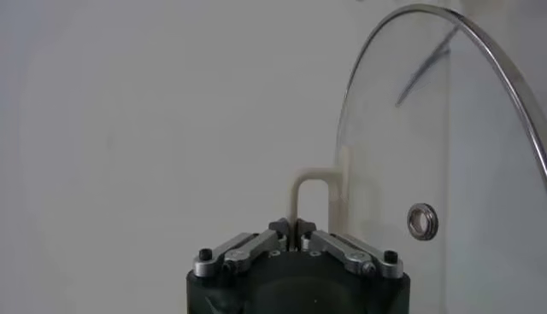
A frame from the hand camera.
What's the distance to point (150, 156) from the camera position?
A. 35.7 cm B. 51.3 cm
B
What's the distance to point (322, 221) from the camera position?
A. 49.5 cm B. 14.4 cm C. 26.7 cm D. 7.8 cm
A
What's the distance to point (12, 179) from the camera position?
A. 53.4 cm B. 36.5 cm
A
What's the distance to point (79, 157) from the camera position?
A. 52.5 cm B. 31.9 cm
A
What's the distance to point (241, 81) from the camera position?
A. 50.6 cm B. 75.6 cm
A
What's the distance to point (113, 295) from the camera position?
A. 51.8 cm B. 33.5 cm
A
